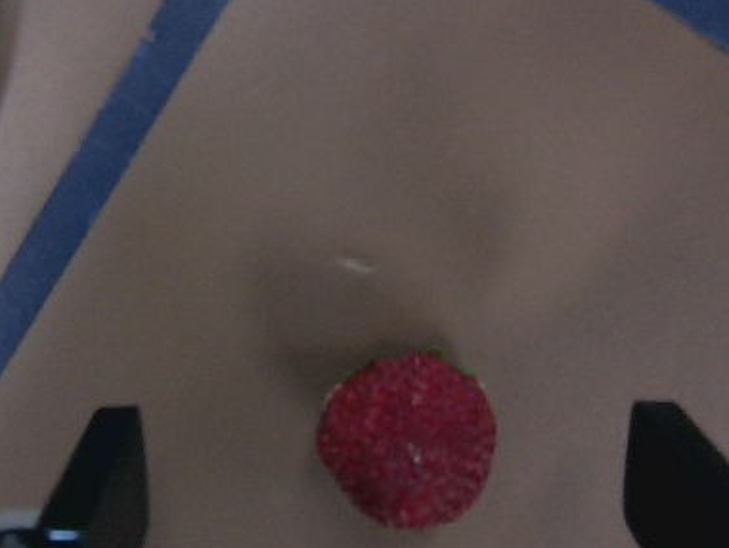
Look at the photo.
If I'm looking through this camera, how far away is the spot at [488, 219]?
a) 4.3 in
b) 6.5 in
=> b)
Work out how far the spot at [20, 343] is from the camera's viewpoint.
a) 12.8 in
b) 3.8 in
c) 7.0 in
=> c)
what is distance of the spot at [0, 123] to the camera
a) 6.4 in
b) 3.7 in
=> a)
